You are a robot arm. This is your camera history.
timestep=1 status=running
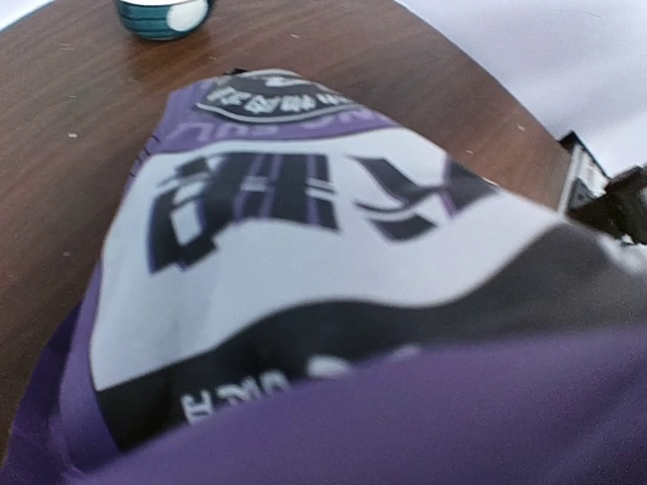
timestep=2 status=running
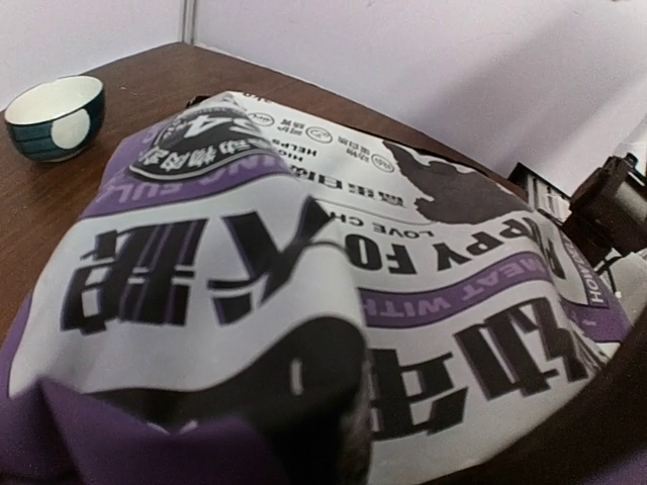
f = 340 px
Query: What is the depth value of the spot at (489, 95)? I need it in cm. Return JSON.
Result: {"result_cm": 44.8}
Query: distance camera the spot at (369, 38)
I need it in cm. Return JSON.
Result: {"result_cm": 47.6}
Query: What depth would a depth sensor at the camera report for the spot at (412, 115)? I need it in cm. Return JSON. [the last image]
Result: {"result_cm": 52.6}
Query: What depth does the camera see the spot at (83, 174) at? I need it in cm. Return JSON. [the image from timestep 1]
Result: {"result_cm": 22.2}
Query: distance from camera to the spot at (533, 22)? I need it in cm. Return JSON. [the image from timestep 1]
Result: {"result_cm": 38.6}
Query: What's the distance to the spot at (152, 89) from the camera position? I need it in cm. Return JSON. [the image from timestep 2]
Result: {"result_cm": 39.8}
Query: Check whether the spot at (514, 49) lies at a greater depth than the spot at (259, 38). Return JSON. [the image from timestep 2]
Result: {"result": false}
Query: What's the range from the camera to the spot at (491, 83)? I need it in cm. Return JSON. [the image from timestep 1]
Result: {"result_cm": 44.3}
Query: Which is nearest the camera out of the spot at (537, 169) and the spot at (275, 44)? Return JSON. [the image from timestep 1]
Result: {"result": "spot at (275, 44)"}
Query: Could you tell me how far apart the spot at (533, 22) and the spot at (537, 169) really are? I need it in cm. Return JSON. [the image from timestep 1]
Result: {"result_cm": 25.0}
